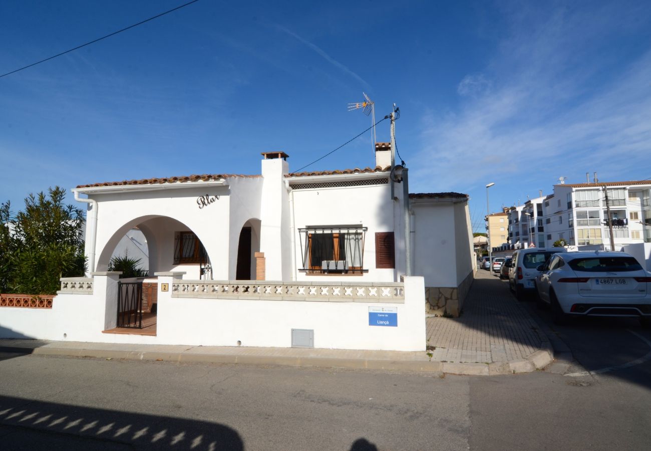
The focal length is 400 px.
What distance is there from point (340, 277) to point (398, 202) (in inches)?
97.4

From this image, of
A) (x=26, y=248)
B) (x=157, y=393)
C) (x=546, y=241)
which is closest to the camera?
(x=157, y=393)

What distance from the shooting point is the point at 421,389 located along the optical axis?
209 inches

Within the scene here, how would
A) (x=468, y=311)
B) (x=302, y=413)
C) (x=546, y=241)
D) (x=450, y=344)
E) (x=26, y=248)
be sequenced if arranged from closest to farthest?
(x=302, y=413) → (x=450, y=344) → (x=26, y=248) → (x=468, y=311) → (x=546, y=241)

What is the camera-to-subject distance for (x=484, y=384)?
547 cm

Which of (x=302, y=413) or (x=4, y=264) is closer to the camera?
(x=302, y=413)

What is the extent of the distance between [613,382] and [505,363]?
132 centimetres

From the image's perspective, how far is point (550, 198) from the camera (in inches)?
2581

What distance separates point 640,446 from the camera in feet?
11.5

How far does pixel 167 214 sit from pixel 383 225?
5279 millimetres

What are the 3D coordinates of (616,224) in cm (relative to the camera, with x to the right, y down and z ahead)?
(3751, -10, 5153)

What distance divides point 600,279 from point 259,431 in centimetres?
747

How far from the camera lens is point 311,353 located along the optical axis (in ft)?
22.6

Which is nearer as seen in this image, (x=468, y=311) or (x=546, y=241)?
(x=468, y=311)

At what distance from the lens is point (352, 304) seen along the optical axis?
7.10 meters

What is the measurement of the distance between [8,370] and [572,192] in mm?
64359

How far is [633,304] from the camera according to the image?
7871 mm

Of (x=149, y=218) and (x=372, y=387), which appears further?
(x=149, y=218)

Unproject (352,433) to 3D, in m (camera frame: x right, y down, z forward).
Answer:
(0.27, 2.06, 3.97)

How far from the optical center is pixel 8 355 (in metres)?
8.12

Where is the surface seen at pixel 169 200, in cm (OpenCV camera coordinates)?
(-362, -57, 926)

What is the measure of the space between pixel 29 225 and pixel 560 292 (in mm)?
12183

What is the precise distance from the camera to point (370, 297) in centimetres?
706
